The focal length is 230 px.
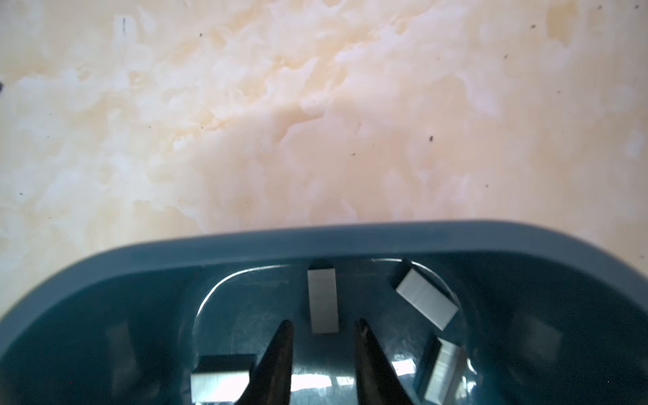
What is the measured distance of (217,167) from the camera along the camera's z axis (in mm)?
115

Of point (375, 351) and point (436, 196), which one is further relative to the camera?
point (436, 196)

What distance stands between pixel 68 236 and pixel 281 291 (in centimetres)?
11.4

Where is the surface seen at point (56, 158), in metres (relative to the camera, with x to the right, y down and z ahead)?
(-0.138, -0.022, 0.118)

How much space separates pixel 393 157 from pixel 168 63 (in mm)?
124

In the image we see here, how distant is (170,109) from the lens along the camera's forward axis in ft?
0.383

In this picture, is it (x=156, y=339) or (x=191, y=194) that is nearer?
(x=156, y=339)

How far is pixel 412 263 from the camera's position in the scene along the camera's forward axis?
10.4 cm

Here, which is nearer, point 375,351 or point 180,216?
point 375,351

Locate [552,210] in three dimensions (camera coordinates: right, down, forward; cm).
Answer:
(11.0, 0.3, 10.8)

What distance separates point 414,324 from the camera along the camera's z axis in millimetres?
104

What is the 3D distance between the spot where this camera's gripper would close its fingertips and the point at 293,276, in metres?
0.025

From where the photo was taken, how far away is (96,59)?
0.391 feet

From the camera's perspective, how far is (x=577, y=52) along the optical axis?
111 mm

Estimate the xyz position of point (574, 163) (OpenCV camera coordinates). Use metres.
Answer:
(0.121, -0.018, 0.108)

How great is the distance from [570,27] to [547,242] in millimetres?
136

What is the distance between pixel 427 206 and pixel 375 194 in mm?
26

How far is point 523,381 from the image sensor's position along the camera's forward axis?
0.275 ft

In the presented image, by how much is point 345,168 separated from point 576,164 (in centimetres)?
11.0

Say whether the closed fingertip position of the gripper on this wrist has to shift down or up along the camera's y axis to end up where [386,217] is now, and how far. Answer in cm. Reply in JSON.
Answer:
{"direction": "up", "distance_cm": 4.4}

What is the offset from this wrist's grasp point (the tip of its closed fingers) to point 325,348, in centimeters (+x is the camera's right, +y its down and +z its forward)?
(0.3, 1.3, 1.1)

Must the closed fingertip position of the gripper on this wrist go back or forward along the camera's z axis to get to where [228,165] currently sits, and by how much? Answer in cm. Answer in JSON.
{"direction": "forward", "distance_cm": 2.0}

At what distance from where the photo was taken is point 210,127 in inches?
4.56

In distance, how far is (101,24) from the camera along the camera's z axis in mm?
120

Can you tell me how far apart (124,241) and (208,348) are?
2.60 inches
